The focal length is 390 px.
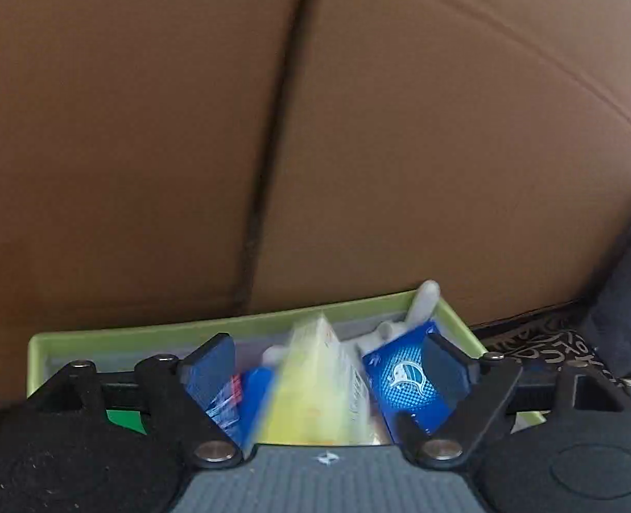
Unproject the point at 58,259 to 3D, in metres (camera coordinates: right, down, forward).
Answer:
(-0.136, 0.003, 0.170)

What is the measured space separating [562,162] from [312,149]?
0.240 metres

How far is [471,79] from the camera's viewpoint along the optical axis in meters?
0.201

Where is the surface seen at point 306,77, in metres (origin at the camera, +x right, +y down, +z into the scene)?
(-0.004, -0.084, 0.168)

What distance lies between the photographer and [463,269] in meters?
0.312

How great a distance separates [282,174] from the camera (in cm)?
19.6

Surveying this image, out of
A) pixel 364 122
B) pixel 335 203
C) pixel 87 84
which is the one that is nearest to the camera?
pixel 87 84

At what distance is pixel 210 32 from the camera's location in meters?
0.141

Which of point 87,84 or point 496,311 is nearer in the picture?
point 87,84

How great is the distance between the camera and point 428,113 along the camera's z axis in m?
0.205

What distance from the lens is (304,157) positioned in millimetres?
195

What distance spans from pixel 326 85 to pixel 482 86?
0.107 m

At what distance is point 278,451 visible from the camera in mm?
60

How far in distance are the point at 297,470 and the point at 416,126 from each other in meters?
0.197

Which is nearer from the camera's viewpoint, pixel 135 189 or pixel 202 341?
pixel 135 189

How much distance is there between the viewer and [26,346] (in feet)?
0.616

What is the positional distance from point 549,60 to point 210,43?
229 mm

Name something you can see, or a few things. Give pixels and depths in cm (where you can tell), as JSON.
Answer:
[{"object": "green box", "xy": [240, 328]}, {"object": "cardboard wall", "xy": [436, 128], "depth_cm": 21.3}, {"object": "yellow medicine carton", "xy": [314, 391]}]
